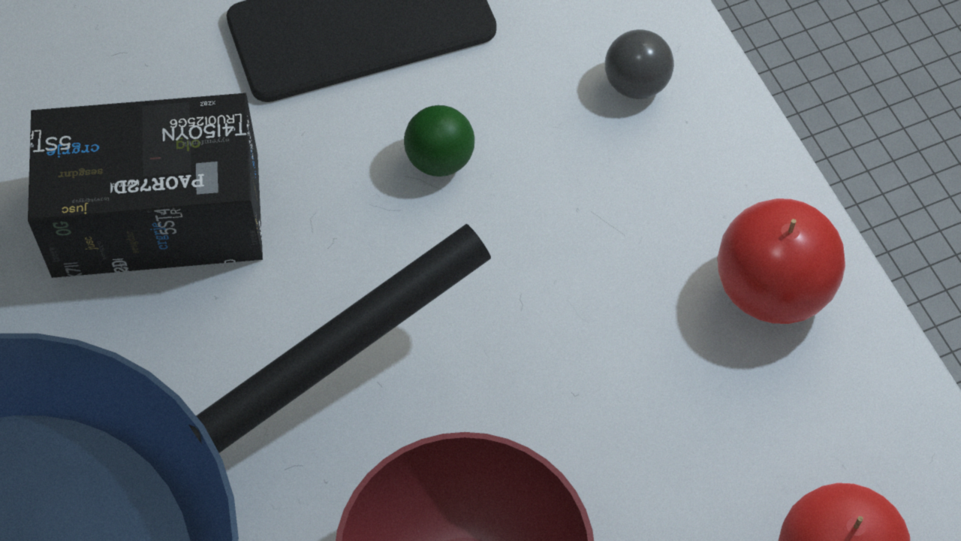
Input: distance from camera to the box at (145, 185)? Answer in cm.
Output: Approximately 90.6 centimeters.
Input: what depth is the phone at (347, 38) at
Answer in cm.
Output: It's about 102.0 centimeters away.
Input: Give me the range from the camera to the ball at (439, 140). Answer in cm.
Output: It's 95.1 centimeters away.
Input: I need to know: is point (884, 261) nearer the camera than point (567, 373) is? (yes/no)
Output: No.
